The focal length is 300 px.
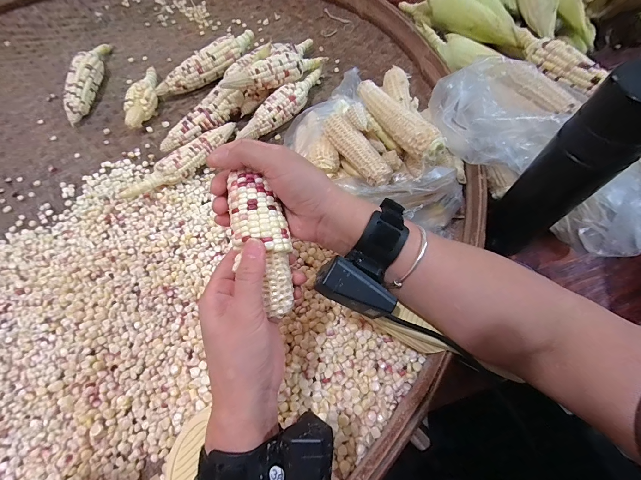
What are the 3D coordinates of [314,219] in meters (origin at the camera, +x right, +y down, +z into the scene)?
(-0.005, -0.018, 0.259)

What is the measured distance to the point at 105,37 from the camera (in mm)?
735

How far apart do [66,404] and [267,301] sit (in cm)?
30.5

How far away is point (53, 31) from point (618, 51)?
4.341ft

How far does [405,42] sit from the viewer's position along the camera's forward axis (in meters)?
0.55

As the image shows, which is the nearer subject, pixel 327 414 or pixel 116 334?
pixel 327 414

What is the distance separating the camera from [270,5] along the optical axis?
0.71 meters

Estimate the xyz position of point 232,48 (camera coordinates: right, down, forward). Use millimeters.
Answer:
(-175, -381, 593)

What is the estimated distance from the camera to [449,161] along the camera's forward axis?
42.6cm

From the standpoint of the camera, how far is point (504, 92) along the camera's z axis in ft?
1.52

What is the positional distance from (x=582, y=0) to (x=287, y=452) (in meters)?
0.84

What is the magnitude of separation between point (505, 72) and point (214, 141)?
473 mm

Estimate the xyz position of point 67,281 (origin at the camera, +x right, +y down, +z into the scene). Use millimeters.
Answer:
(-353, 58, 417)

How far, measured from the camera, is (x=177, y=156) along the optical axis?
0.47 meters

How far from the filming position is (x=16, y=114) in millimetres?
621

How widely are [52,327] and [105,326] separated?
7.6 cm

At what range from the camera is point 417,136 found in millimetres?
326

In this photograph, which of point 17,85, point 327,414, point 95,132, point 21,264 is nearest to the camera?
point 327,414

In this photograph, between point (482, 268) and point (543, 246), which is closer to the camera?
point (482, 268)

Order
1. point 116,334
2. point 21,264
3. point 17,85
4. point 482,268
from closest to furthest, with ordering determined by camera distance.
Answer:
point 482,268, point 116,334, point 21,264, point 17,85

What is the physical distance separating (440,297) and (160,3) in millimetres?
973

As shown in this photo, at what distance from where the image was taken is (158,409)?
34.3cm

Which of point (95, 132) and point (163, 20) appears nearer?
point (95, 132)
